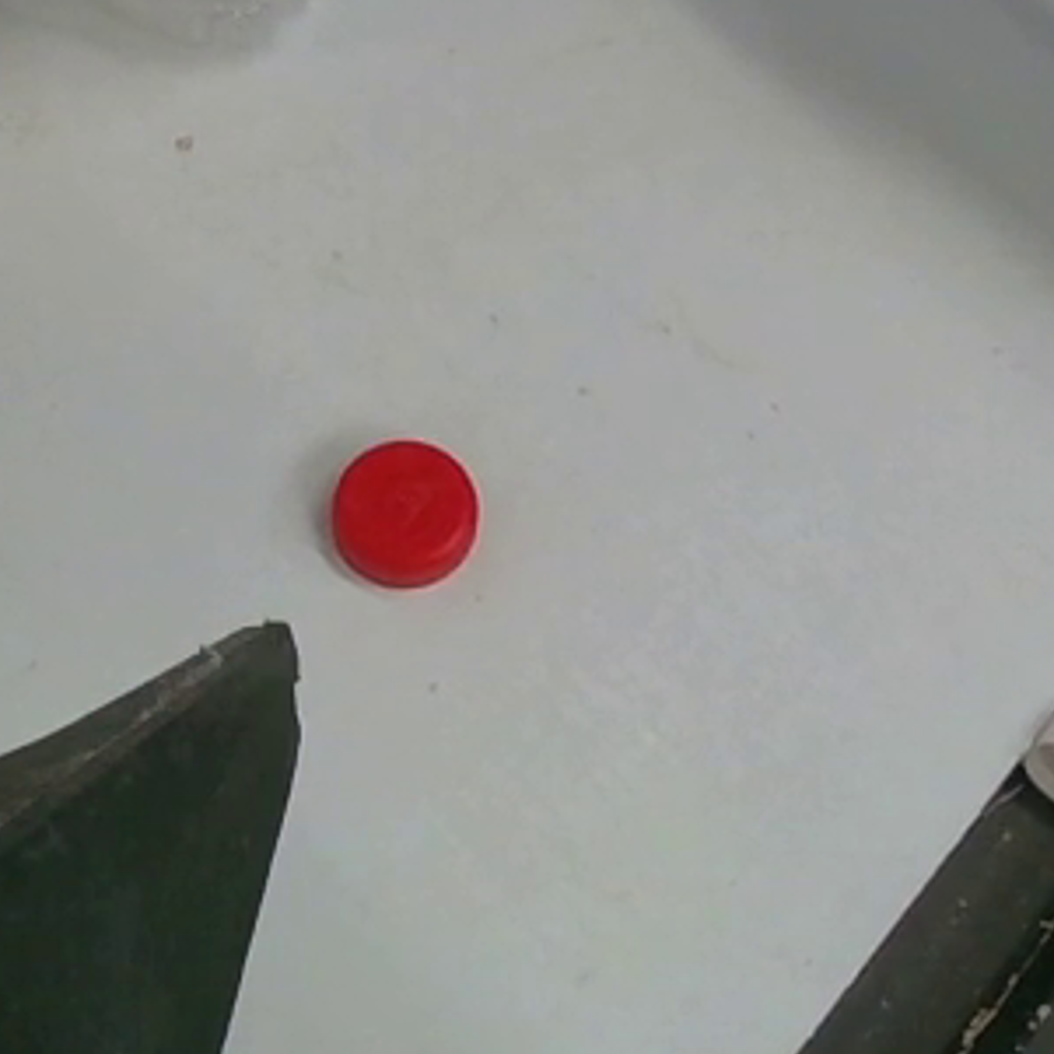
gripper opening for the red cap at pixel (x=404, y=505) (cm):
3.1
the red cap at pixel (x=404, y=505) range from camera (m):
0.299
